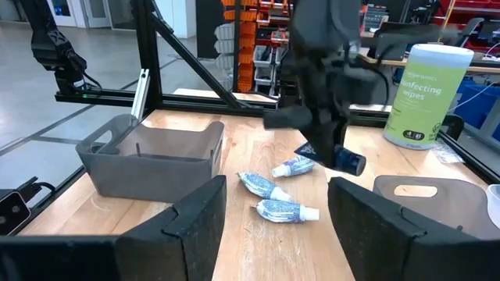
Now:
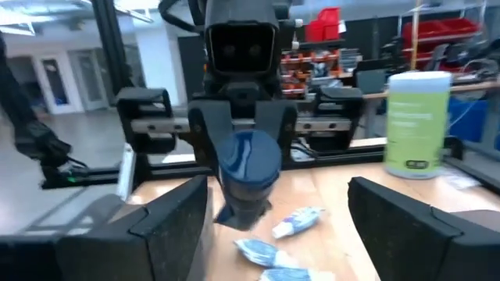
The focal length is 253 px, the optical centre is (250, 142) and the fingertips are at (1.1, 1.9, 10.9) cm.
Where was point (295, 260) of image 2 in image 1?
[289, 196]
